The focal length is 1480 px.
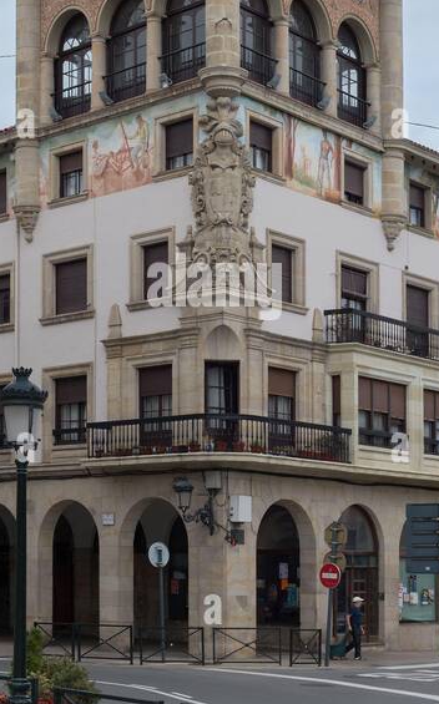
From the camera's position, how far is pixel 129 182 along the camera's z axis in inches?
1457

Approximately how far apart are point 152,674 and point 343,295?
13.5 metres

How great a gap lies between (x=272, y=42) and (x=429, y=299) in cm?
912

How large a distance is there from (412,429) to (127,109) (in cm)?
1117

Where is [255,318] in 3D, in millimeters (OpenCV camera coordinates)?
(841, -799, 35125)

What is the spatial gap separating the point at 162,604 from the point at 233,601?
2770mm

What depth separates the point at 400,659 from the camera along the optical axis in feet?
116

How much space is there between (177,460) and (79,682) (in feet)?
62.5

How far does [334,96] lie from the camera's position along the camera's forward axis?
1535 inches

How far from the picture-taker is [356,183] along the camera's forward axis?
39.7 meters

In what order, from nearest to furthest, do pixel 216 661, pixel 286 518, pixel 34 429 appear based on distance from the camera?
pixel 34 429, pixel 216 661, pixel 286 518

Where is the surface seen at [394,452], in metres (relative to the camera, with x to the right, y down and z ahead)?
(4.51, 2.60, 38.28)

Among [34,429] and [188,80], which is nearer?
[34,429]

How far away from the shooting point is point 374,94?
40.5 m

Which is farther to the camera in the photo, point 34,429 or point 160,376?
point 160,376

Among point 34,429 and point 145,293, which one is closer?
point 34,429

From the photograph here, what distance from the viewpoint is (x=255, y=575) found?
34966 millimetres

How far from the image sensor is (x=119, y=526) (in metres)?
36.0

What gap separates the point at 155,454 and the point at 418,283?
10762 mm

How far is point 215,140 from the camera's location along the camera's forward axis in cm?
3479

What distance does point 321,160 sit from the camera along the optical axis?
3808 cm

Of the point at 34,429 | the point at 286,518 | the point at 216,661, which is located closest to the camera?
the point at 34,429

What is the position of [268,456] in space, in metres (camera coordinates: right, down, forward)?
(1.12, 2.39, 33.86)
